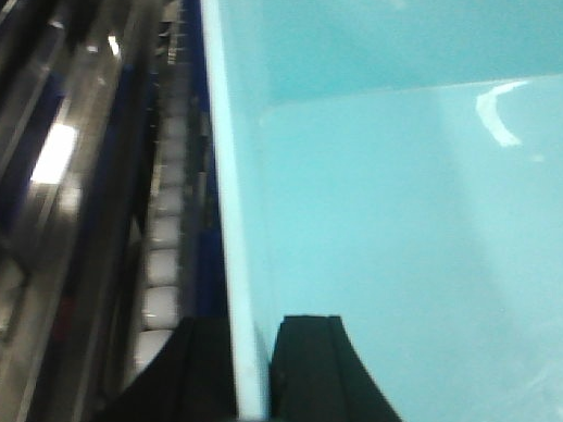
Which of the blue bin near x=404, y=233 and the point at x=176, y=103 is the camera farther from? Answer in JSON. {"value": "point at x=176, y=103"}
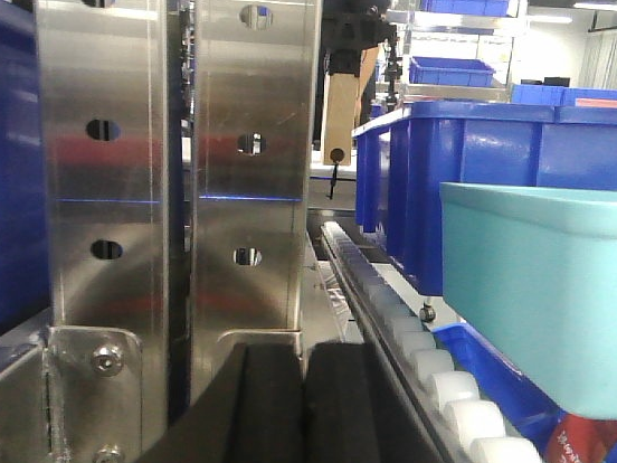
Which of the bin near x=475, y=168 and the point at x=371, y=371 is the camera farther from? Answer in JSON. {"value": "bin near x=475, y=168"}
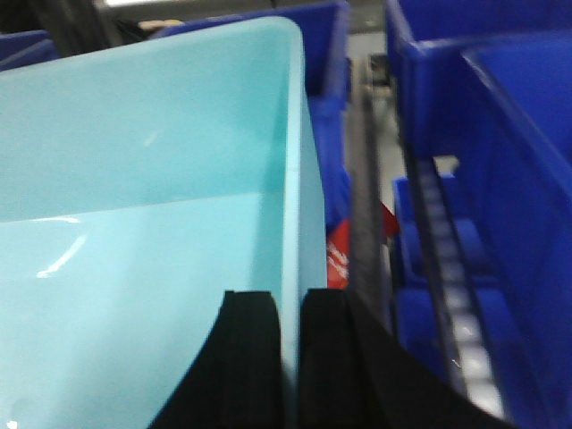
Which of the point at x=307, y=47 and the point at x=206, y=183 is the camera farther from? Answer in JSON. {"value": "point at x=307, y=47"}
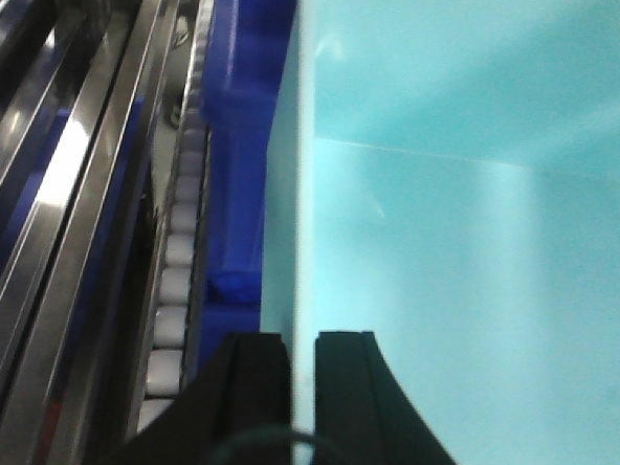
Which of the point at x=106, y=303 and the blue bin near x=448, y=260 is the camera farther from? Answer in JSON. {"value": "point at x=106, y=303"}
